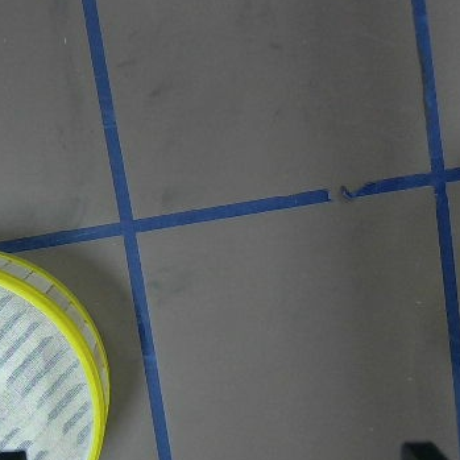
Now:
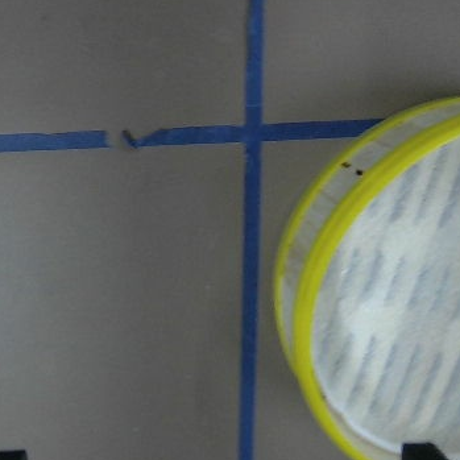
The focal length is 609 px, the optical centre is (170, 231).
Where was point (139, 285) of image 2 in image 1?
[363, 306]
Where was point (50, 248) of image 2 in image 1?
[292, 284]
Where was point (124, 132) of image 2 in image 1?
[342, 188]
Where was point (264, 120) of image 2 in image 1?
[446, 166]
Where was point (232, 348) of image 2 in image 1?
[443, 350]
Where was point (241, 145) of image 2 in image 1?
[431, 187]
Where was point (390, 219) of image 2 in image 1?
out of view
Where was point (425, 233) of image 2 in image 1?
out of view
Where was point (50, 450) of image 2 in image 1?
[301, 456]
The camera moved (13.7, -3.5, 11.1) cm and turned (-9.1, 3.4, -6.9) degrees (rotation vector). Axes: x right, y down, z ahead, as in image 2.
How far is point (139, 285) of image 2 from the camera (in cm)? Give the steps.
Same point in image 1: (363, 306)
Lens distortion: small
Corrected for the turn = (363, 306) rotated by (9.1, -3.4, 6.9) degrees = (318, 229)
Shift in x = 318 - 139 = 179 px
Pixels from centre = 318 - 170 = 148 px
Depth = (focal length · move right - pixels from centre · move ahead) / shift = (609 · 13.7 - 148 · 11.1) / 179 = (8343.3 - 1642.8) / 179 = 6700.5 / 179 = 37.4 cm
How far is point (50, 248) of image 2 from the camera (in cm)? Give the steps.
Same point in image 1: (292, 284)
Lens distortion: small
Corrected for the turn = (292, 284) rotated by (9.1, -3.4, 6.9) degrees = (253, 199)
Shift in x = 253 - 50 = 203 px
Pixels from centre = 253 - 170 = 83 px
Depth = (focal length · move right - pixels from centre · move ahead) / shift = (609 · 13.7 - 83 · 11.1) / 203 = (8343.3 - 921.3) / 203 = 7422 / 203 = 36.6 cm
